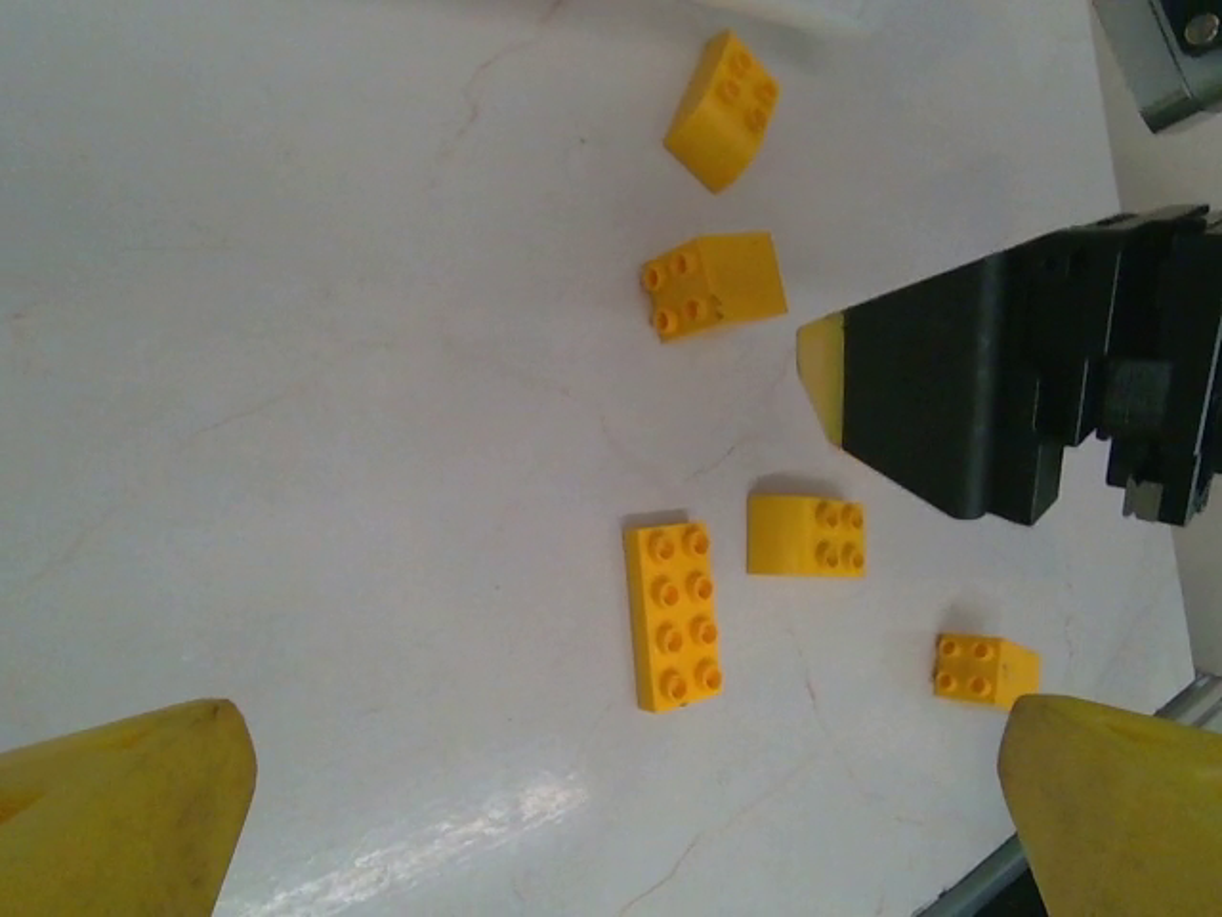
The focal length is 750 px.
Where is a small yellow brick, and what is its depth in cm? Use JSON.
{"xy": [799, 535], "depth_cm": 29.5}
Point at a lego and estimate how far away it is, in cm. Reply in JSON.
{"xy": [669, 554], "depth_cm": 26.4}
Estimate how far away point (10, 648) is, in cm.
16.6
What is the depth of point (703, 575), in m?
0.27
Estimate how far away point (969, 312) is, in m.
0.16
